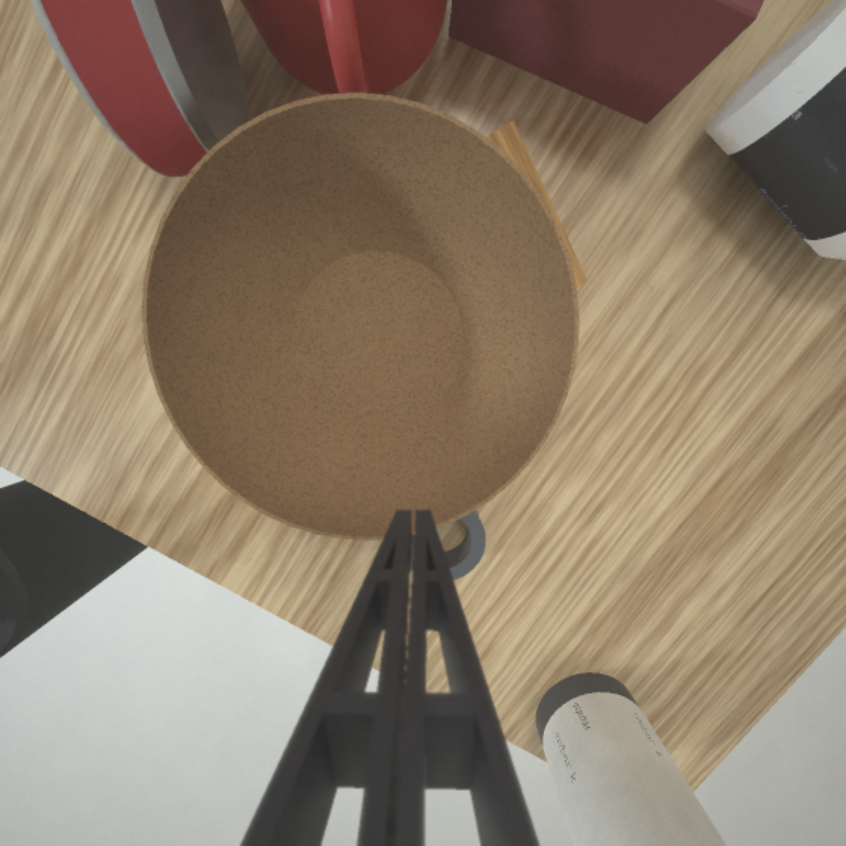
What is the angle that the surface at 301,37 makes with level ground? about 87°
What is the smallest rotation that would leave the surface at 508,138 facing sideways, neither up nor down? about 90°
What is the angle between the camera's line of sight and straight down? about 11°
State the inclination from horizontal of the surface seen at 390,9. about 88°
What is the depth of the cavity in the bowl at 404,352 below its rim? about 6.3 centimeters
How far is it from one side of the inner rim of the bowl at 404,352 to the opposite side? about 15.9 centimeters
